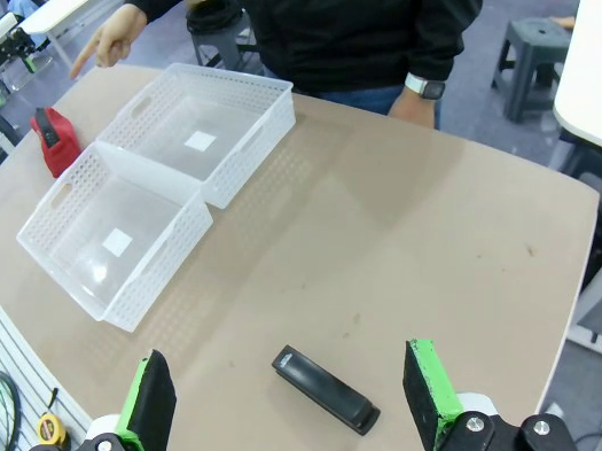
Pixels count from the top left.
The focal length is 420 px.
measured depth of the stapler (cm)	38.9
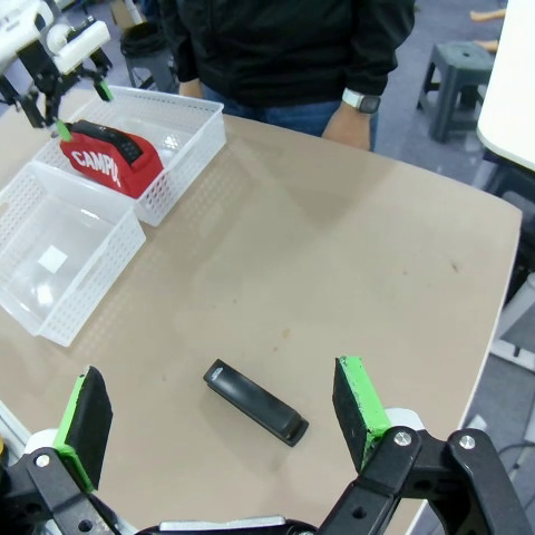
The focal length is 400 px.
measured depth of the stapler (cm)	39.0
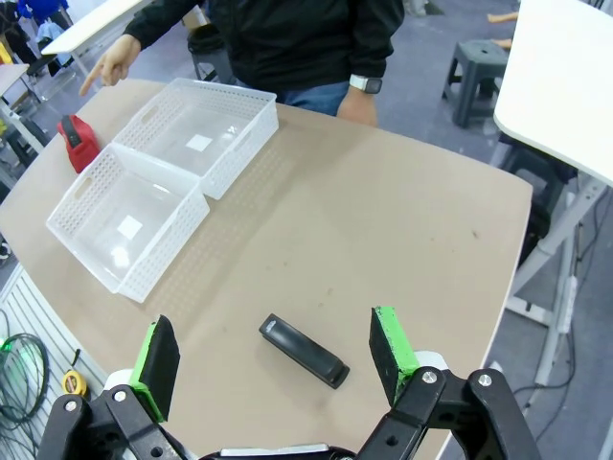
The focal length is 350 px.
measured depth of the black stapler (cm)	38.7
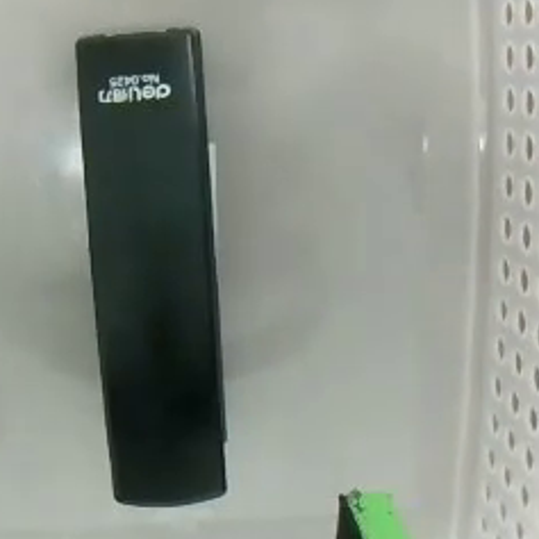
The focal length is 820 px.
measured depth of the black stapler (cm)	18.8
